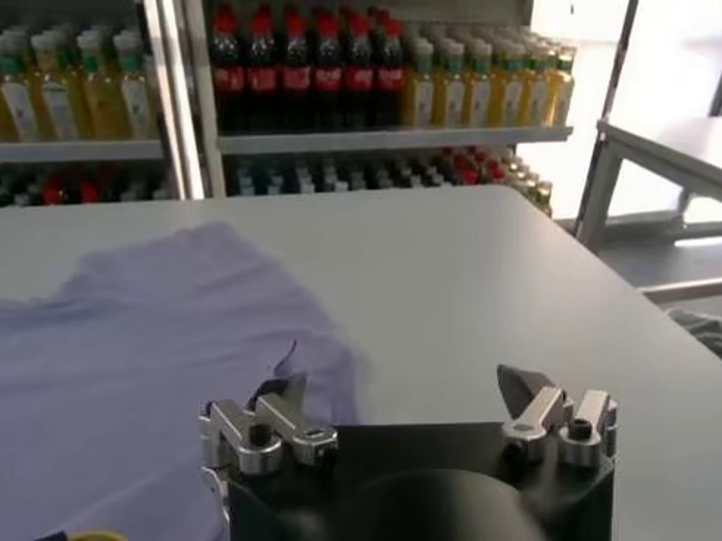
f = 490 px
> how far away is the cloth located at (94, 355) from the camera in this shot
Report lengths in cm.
About 37.0 centimeters.
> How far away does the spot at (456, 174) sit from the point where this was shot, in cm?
About 128.1 centimeters.
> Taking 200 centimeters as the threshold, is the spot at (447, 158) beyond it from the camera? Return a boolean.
False
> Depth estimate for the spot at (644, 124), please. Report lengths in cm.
About 102.9 centimeters.
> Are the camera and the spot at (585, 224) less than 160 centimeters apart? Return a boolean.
True
